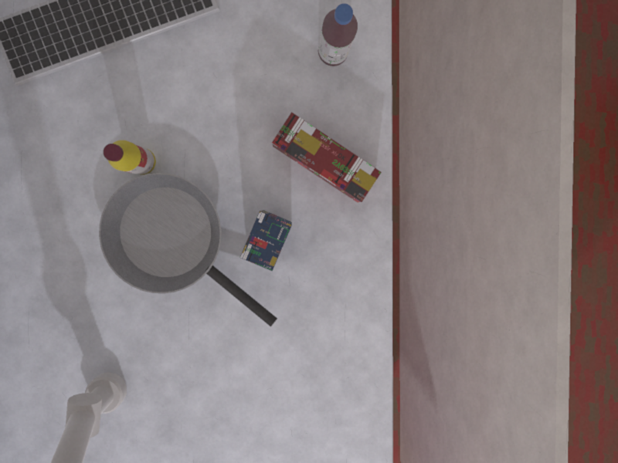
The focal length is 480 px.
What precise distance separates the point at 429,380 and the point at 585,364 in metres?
0.838

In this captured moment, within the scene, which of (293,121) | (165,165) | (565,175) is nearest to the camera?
(565,175)

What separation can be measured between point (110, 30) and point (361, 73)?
0.509 meters

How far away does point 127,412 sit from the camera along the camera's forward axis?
1.021m

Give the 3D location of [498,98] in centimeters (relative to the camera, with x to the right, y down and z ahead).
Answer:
(37.5, -26.4, 95.8)

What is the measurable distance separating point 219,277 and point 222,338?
0.146 meters

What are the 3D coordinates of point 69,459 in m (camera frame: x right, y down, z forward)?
(-0.350, 0.334, 0.709)

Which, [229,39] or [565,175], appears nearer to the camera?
[565,175]

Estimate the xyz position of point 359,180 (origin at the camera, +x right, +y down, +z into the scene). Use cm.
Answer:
(9.9, -10.0, 94.4)

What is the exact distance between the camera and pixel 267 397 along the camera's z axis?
1.031 meters

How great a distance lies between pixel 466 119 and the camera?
3.719ft

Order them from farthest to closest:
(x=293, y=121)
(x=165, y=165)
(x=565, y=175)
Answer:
(x=165, y=165)
(x=293, y=121)
(x=565, y=175)

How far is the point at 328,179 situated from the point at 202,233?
11.24 inches

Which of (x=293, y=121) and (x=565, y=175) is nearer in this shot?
(x=565, y=175)

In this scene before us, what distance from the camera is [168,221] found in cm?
99.8

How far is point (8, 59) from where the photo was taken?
3.141 feet

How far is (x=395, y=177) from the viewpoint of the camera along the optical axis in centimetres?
182.2

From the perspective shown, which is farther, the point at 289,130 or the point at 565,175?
the point at 289,130

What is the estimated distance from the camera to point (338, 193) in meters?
1.013

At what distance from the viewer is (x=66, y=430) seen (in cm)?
79.9

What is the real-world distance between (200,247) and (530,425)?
0.704 meters

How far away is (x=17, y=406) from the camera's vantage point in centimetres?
101.0

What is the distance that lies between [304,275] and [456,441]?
0.624 metres
